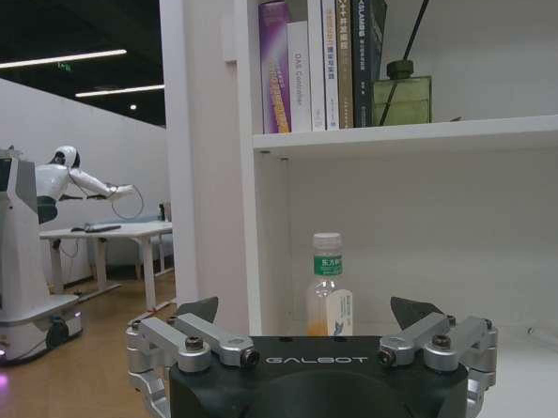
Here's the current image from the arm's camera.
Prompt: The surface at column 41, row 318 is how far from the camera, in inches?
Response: 93.2 inches

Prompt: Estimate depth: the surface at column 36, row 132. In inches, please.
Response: 149.5 inches

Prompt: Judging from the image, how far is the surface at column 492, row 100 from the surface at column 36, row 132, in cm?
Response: 428.1 centimetres

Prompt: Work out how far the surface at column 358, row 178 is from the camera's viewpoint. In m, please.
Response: 0.715 metres

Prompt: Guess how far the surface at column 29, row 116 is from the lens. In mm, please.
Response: 3744 millimetres

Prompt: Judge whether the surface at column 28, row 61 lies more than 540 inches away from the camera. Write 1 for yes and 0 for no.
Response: 0

